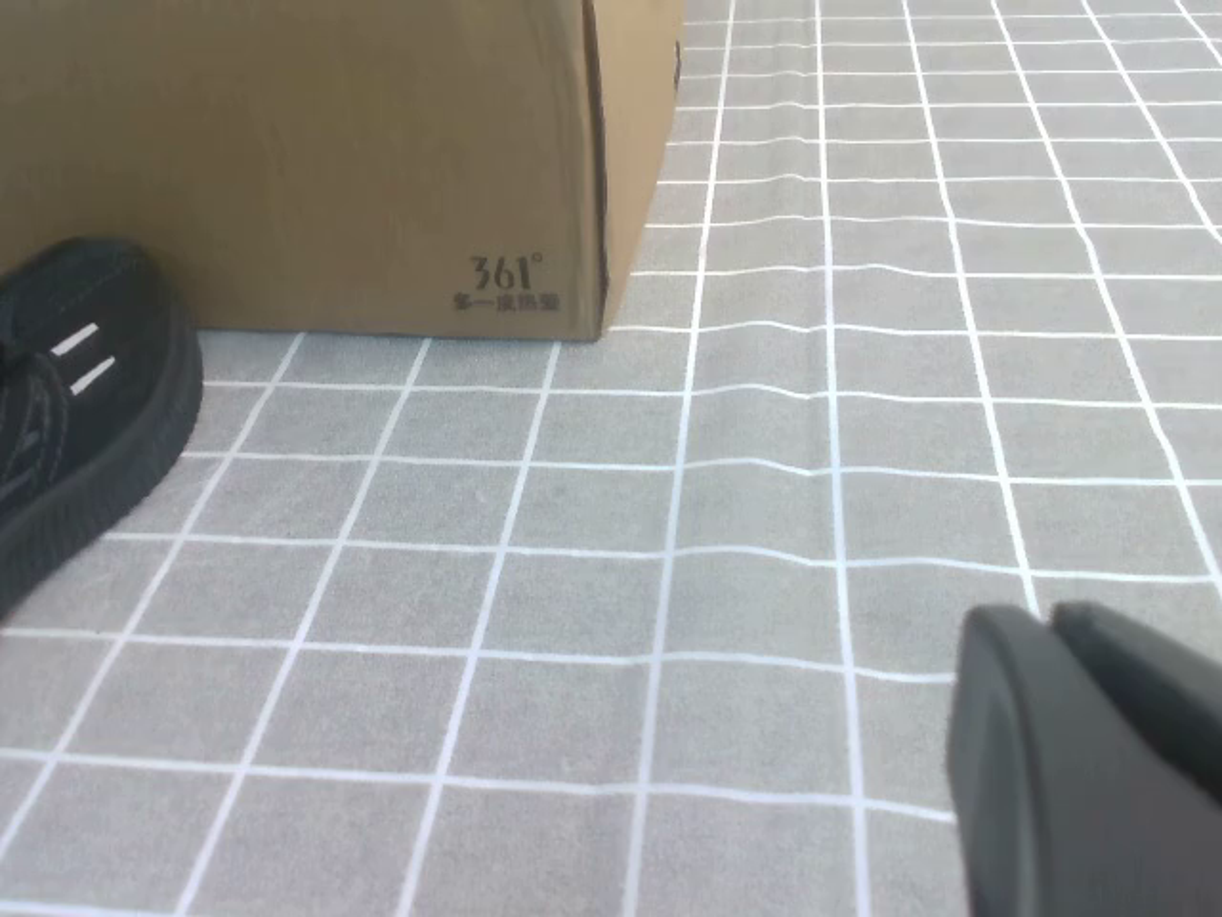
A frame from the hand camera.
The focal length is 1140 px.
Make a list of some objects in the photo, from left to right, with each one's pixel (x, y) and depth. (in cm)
- black shoe: [102, 373]; 35.2 cm
- brown cardboard box: [419, 167]; 36.6 cm

